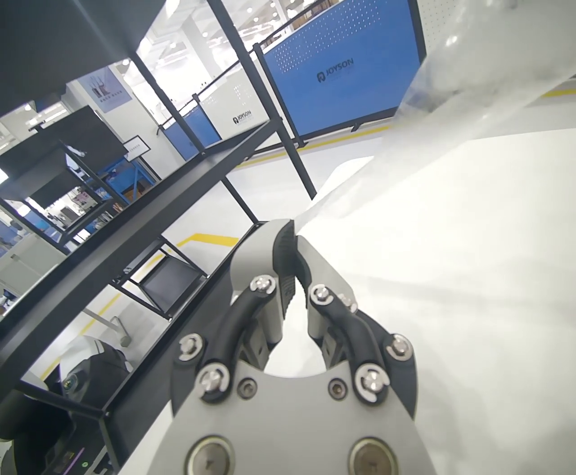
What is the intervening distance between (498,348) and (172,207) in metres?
0.425

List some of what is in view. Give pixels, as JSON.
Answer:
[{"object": "clear bag", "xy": [455, 104]}]

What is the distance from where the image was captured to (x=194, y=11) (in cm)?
277.4

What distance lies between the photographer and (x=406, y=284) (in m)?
0.185

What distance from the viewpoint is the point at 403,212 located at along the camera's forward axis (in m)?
0.249

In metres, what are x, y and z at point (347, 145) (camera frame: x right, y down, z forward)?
(0.518, -0.870, 2.041)

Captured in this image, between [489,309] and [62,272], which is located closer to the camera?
[489,309]

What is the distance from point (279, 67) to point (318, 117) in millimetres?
633

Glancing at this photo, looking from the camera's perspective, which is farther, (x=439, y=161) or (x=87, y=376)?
(x=87, y=376)

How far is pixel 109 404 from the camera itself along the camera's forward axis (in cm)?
55.2

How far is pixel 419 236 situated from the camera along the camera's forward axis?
0.214 meters

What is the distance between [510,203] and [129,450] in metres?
0.842

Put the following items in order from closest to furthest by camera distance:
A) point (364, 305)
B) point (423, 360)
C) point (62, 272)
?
1. point (423, 360)
2. point (364, 305)
3. point (62, 272)

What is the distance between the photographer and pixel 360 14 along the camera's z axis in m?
1.527

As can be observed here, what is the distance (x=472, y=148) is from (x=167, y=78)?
4.581 m

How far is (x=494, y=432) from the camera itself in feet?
0.326

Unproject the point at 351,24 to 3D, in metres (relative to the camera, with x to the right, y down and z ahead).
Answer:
(0.457, -1.693, 1.606)

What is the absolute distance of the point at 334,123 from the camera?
88.69 inches
